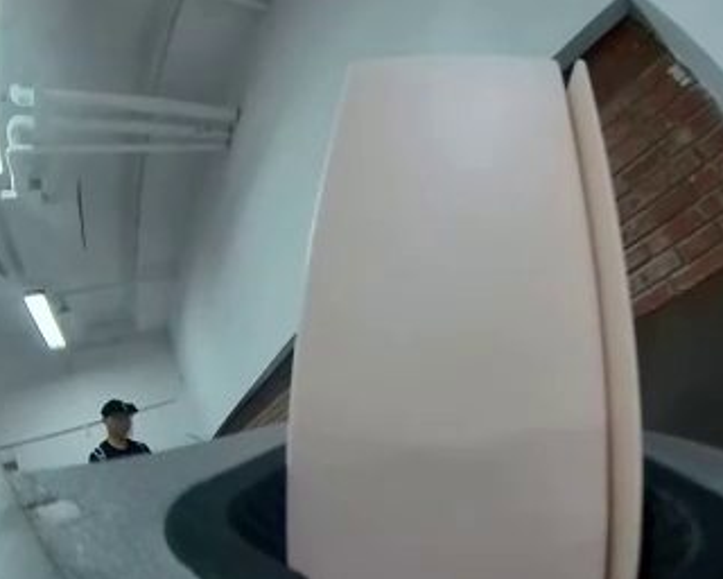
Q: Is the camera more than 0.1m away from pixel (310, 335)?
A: no
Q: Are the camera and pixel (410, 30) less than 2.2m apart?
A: yes
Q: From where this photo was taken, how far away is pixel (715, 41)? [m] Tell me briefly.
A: Around 0.323m.
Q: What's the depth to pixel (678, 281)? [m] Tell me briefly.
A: 0.623m.
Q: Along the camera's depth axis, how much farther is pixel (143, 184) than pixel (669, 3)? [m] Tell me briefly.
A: Close to 2.348m.
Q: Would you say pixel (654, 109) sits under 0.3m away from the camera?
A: no
